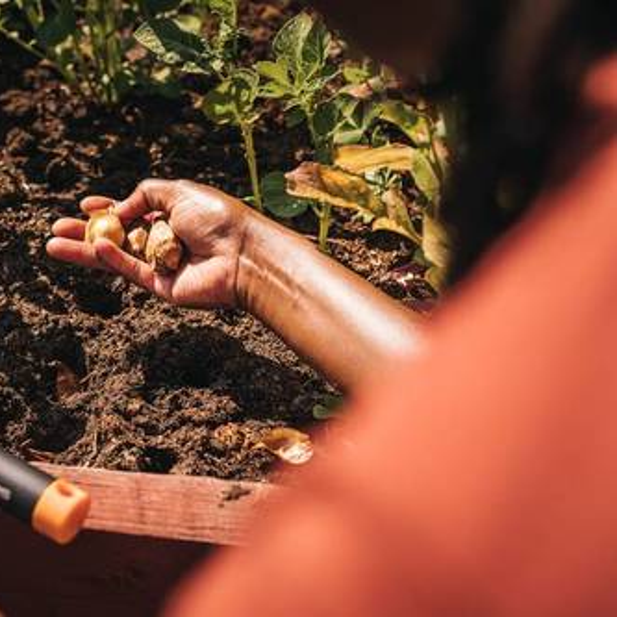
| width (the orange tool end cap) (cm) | 3.7 |
